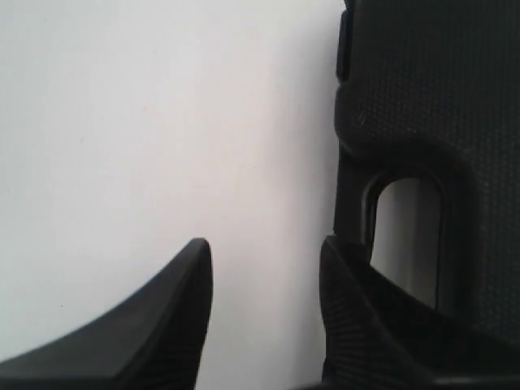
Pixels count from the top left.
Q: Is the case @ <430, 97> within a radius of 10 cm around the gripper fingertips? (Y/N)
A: Y
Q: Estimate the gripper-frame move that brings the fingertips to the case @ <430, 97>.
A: right: 5.5 cm, up: 5.2 cm, forward: 3.2 cm
